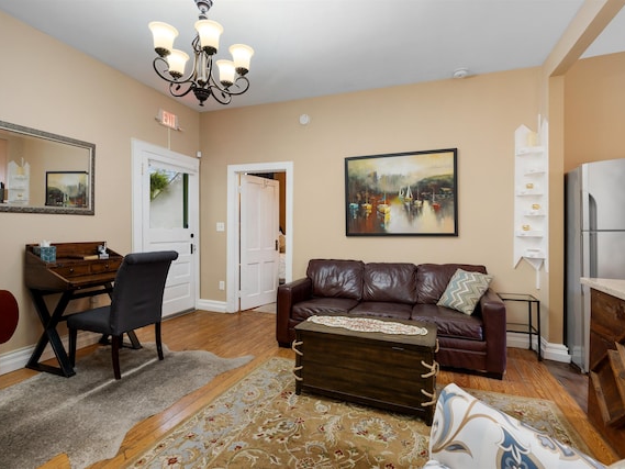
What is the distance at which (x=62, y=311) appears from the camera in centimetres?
270

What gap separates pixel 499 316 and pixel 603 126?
7.81 ft

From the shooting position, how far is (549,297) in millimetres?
3086

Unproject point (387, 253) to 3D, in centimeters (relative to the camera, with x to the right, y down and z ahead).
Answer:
(91, 23, 384)

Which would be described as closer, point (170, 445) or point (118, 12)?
point (170, 445)

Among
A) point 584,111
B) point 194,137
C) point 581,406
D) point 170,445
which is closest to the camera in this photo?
point 170,445

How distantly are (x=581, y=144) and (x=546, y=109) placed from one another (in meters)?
0.59

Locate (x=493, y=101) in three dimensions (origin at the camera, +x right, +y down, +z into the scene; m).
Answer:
(1.98, -1.45, 3.46)

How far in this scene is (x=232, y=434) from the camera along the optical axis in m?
1.89

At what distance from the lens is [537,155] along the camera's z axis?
3.25 metres

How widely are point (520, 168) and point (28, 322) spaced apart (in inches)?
196

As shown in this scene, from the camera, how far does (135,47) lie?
121 inches

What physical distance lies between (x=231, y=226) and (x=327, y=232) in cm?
146

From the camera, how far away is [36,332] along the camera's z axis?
9.50ft

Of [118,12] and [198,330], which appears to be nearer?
[118,12]

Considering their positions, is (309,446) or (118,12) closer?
(309,446)

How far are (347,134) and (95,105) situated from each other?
2.80 metres

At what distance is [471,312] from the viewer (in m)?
2.90

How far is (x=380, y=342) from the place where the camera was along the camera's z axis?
2.06 meters

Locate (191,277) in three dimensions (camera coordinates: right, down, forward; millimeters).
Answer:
(-1766, 626, 4648)

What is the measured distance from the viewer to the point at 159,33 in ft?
6.75

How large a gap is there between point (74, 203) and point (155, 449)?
2.51 m

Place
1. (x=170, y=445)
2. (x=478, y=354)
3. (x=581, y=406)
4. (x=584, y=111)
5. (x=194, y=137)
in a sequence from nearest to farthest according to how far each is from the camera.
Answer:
(x=170, y=445), (x=581, y=406), (x=478, y=354), (x=584, y=111), (x=194, y=137)
